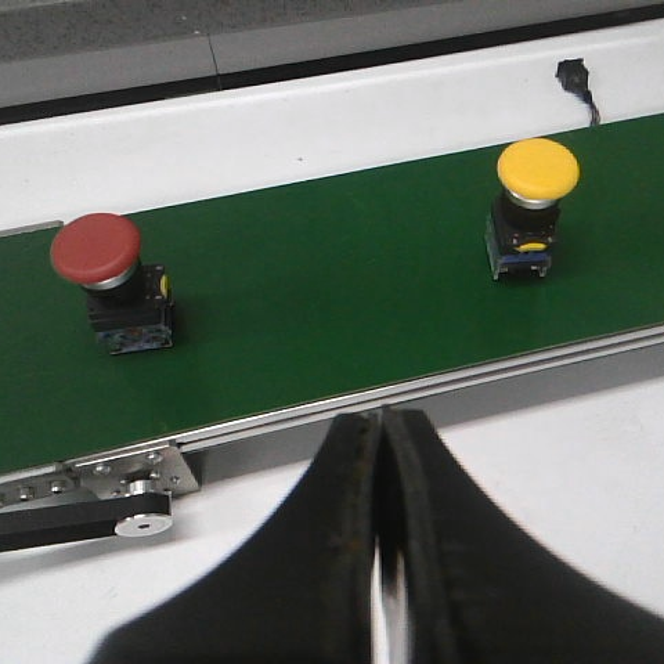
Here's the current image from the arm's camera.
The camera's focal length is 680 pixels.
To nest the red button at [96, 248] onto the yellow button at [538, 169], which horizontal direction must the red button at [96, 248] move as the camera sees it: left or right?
right

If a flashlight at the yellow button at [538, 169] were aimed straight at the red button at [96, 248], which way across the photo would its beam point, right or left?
left

